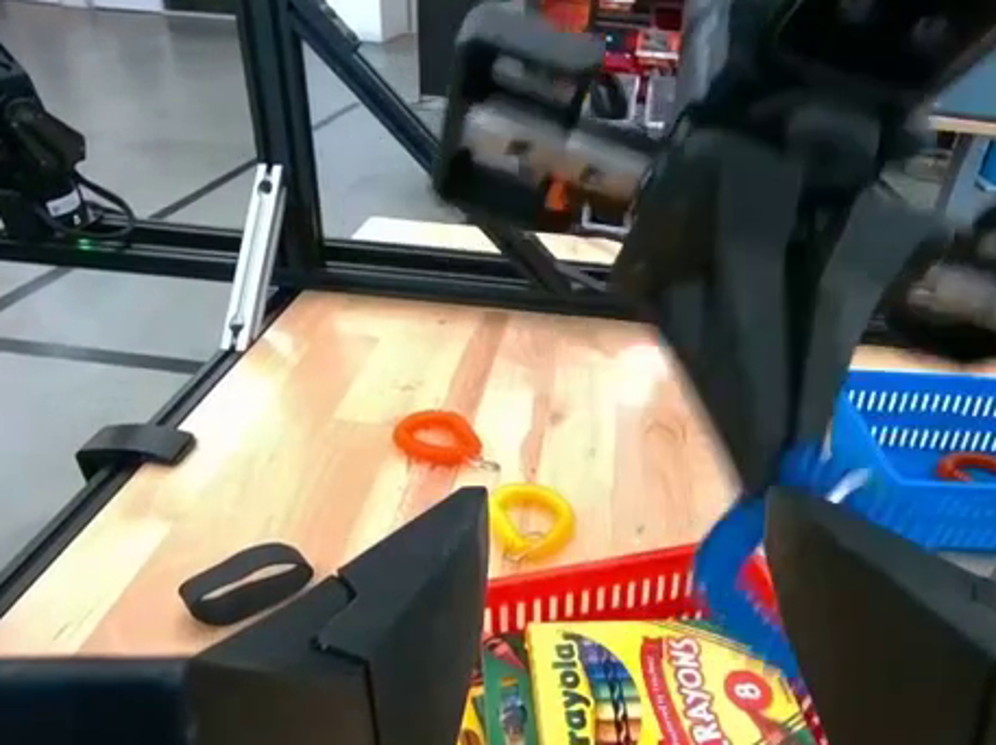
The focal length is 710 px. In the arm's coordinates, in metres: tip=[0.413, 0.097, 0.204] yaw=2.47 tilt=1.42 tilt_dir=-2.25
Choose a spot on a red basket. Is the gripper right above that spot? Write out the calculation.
Red basket: pixel (633, 587)
Spot straight below the gripper: below the picture
Offset right in the picture ≈ 0.028 m
Offset up in the picture ≈ 0.136 m
Picture right, in the arm's axes = (cos(yaw), sin(yaw)) = (cos(2.47), sin(2.47)) = (-0.783, 0.622)
Picture up, in the arm's axes = (-sin(yaw), cos(yaw)) = (-0.622, -0.783)
Move = offset right × picture right + offset up × picture up = 0.028 × (-0.783, 0.622) + 0.136 × (-0.622, -0.783) = (-0.107, -0.089) m
Goal = tip + move = (0.413, 0.097) + (-0.107, -0.089) = (0.306, 0.008) m
Distance to move = √((-0.107)² + (-0.089)²) = 0.139 m
Lined up (within 0.02 m)? 0.139 ≥ 0.02, so no
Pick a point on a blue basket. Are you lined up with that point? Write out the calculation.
Blue basket: pixel (914, 419)
Spot straight below the gripper: below the picture
Offset right in the picture ≈ 0.227 m
Offset up in the picture ≈ 0.302 m
Picture right, in the arm's axes = (cos(yaw), sin(yaw)) = (cos(2.47), sin(2.47)) = (-0.783, 0.622)
Picture up, in the arm's axes = (-sin(yaw), cos(yaw)) = (-0.622, -0.783)
Move = offset right × picture right + offset up × picture up = 0.227 × (-0.783, 0.622) + 0.302 × (-0.622, -0.783) = (-0.366, -0.095) m
Goal = tip + move = (0.413, 0.097) + (-0.366, -0.095) = (0.047, 0.002) m
Distance to move = √((-0.366)² + (-0.095)²) = 0.378 m
Lined up (within 0.02 m)? 0.378 ≥ 0.02, so no
